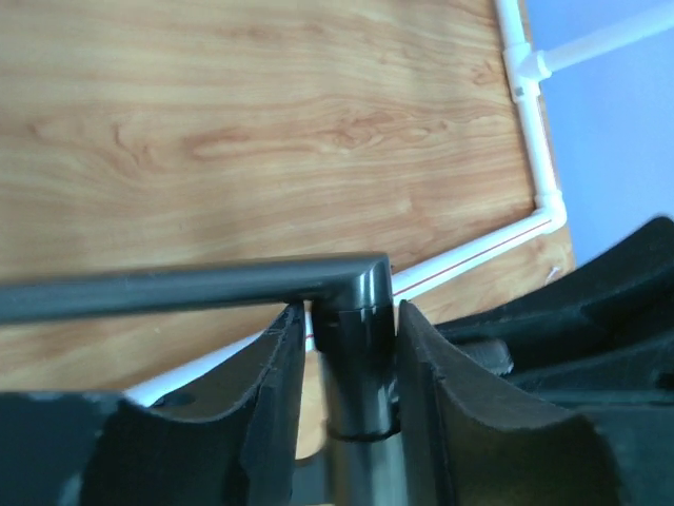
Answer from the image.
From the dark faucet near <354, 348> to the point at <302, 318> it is 1.9 cm.
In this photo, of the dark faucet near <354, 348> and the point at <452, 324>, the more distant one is the point at <452, 324>.
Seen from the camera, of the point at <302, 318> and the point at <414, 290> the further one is the point at <414, 290>.
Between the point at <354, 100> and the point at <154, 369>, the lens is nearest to the point at <154, 369>.
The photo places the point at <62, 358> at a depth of 24.1 cm.
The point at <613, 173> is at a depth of 65.4 cm.
